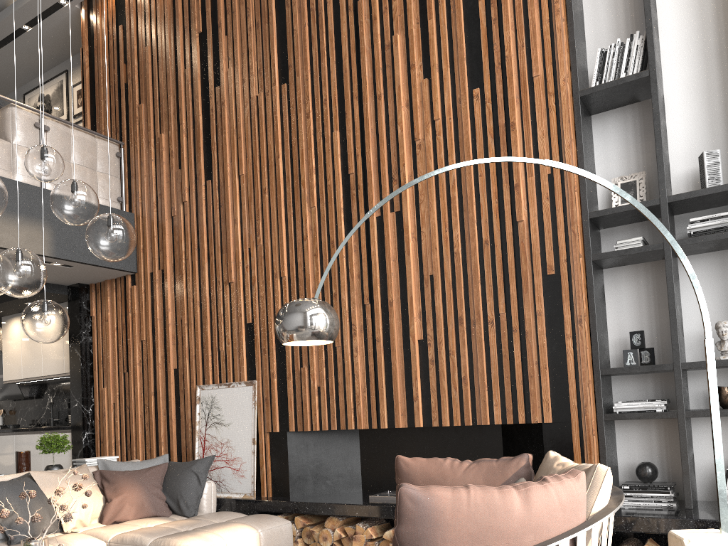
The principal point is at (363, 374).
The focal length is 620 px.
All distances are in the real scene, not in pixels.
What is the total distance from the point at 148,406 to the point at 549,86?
4.49 meters

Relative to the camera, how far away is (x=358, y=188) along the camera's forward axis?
4.81 metres

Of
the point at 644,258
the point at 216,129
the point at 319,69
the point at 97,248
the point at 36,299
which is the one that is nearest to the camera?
the point at 97,248

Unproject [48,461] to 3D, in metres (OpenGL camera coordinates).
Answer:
(-3.46, -0.96, -6.82)

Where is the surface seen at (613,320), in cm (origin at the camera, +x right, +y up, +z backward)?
(172, 37, -427)

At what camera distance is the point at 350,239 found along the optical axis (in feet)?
15.9

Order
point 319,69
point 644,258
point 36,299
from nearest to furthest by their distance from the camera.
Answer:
point 644,258 < point 319,69 < point 36,299

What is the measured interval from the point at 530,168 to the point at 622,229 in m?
0.78

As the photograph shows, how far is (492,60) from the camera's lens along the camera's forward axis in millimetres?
4273

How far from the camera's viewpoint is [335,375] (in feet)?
16.2

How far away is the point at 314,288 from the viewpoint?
505cm

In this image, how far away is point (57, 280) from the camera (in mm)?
6394

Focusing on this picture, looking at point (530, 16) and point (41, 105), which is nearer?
point (530, 16)

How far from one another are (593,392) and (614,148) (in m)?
1.72

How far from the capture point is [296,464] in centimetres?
520

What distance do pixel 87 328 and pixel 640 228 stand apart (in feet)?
17.7

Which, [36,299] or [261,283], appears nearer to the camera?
[261,283]

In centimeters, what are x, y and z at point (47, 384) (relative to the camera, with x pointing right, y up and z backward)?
(-402, -14, -791)

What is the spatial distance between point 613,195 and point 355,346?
82.2 inches

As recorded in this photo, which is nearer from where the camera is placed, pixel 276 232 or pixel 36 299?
pixel 276 232

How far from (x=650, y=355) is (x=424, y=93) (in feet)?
8.00

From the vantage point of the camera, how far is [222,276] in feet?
18.4

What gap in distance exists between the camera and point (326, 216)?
197 inches
